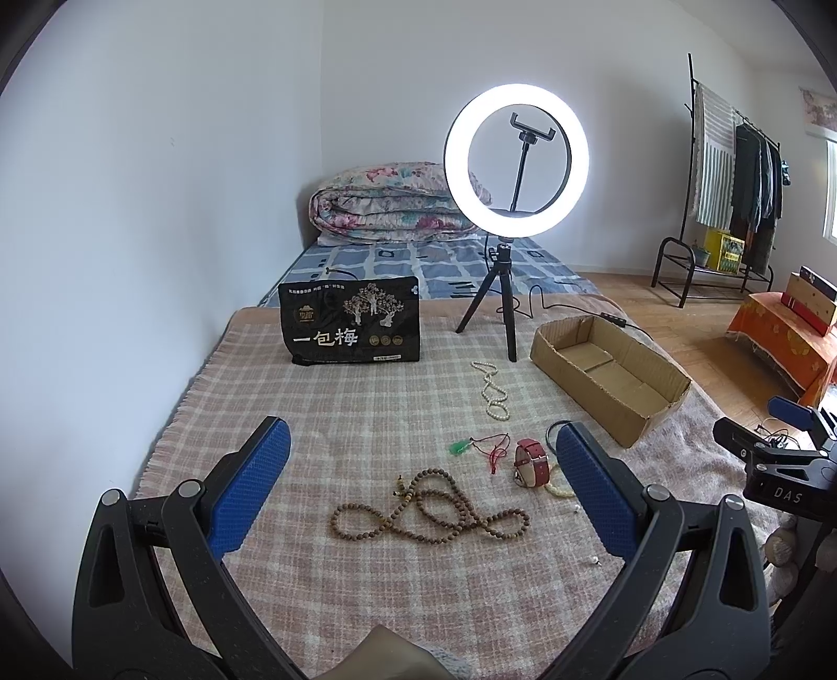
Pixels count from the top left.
Q: A tally swapped the sizes of the two items. Which item, the black snack bag at [332, 322] or the red-strapped watch, did it record as the small one?
A: The black snack bag
Q: On a crowded shelf, which would be harder to squeeze into a gap, the black snack bag at [332, 322] or the red-strapped watch?
A: The black snack bag
